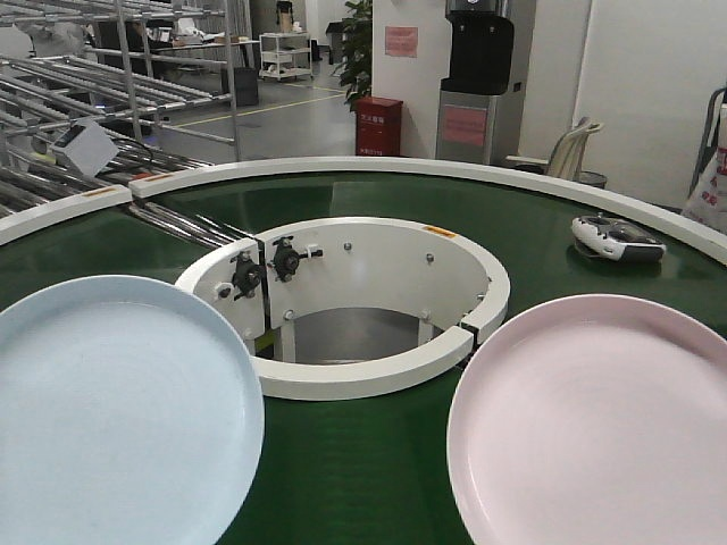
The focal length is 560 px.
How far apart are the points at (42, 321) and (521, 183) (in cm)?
148.3
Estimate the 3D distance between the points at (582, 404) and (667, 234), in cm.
115.4
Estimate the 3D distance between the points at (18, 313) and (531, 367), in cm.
31.6
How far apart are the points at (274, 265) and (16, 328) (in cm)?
90.5
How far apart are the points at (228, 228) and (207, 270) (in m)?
0.323
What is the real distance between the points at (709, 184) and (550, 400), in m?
2.666
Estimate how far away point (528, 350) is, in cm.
35.9
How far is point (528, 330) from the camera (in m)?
0.358
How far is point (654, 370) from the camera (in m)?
0.340
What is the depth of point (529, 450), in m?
0.339
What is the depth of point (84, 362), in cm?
34.9
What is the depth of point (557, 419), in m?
0.342
